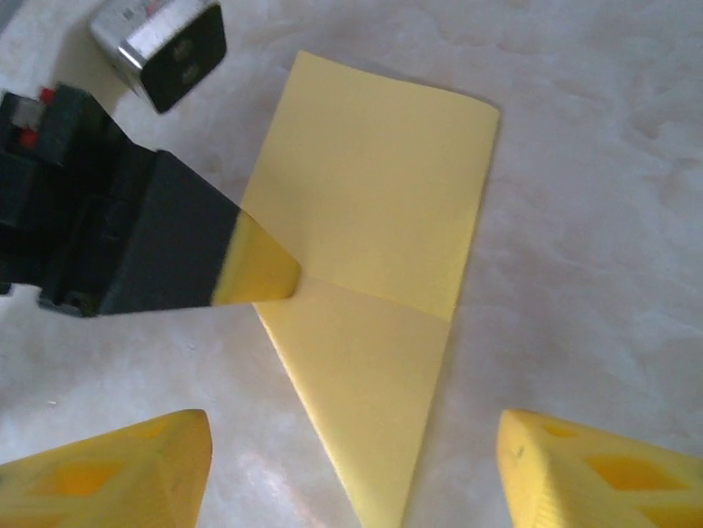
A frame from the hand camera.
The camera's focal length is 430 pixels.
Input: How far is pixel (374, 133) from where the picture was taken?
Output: 227 millimeters, roughly.
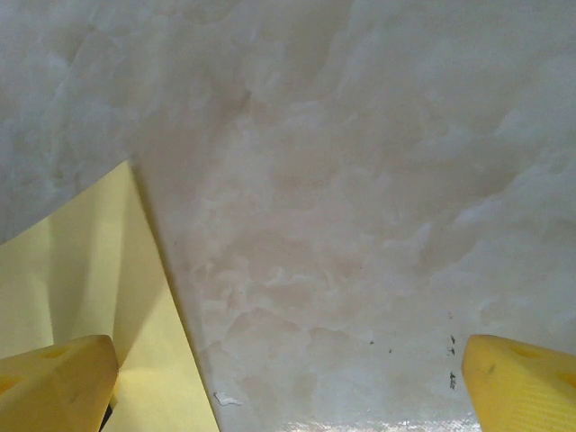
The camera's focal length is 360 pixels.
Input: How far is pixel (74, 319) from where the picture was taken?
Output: 238 millimeters, roughly.
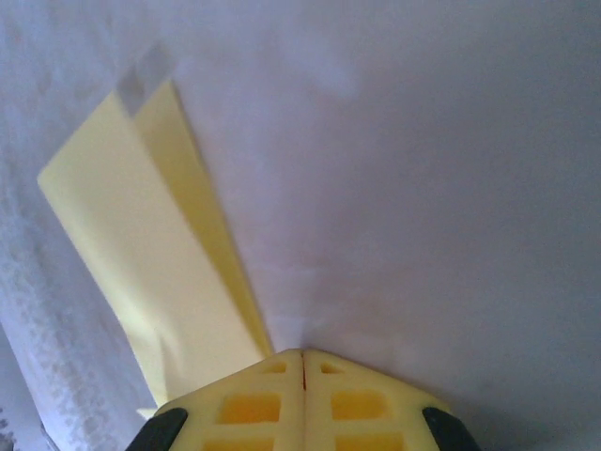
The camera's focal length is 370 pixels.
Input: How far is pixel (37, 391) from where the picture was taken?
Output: 498 millimeters, roughly.
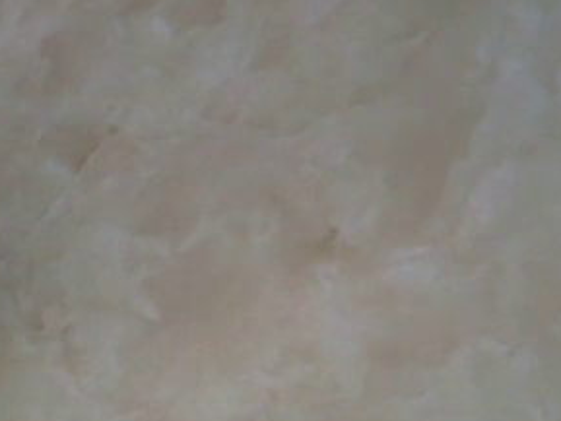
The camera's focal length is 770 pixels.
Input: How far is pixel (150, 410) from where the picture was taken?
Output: 305 millimeters, roughly.
